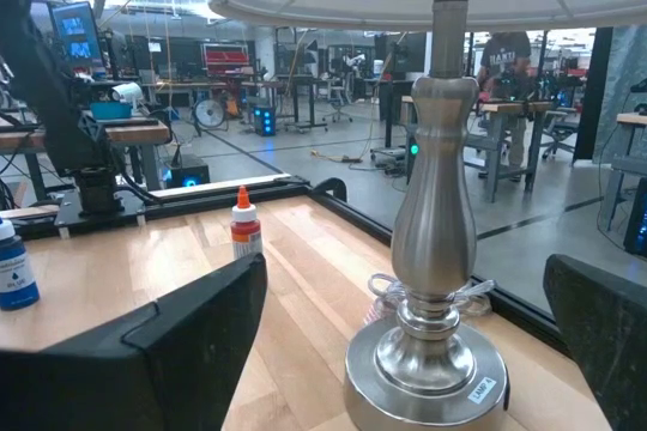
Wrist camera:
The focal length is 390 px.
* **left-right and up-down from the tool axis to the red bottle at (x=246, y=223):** 5.8 inches left; 4.4 inches down
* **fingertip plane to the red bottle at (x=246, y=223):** 12.8 inches
